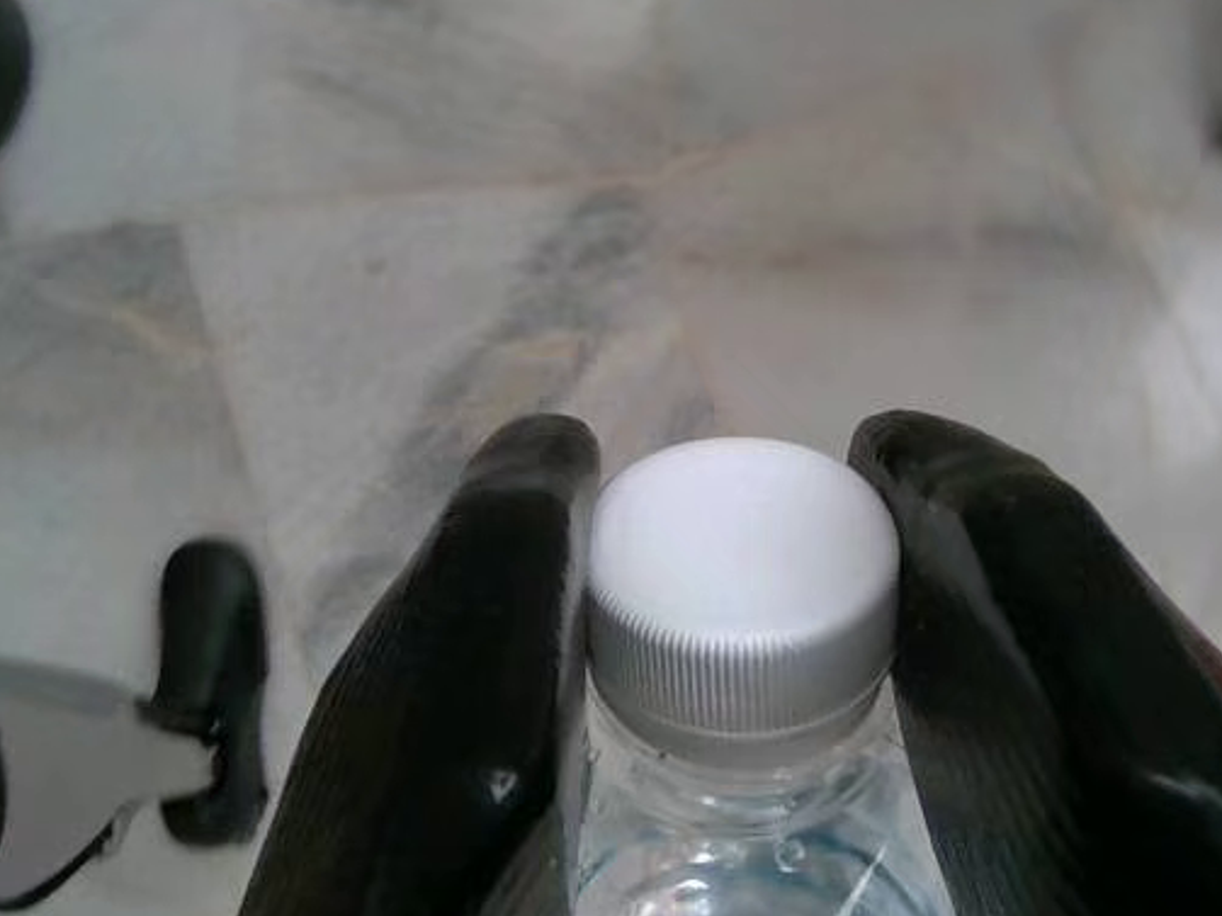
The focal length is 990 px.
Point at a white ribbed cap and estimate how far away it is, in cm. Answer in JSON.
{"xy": [747, 586], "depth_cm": 7.8}
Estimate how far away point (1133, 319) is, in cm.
66.8
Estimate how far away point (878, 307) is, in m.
0.680
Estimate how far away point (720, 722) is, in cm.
7.8
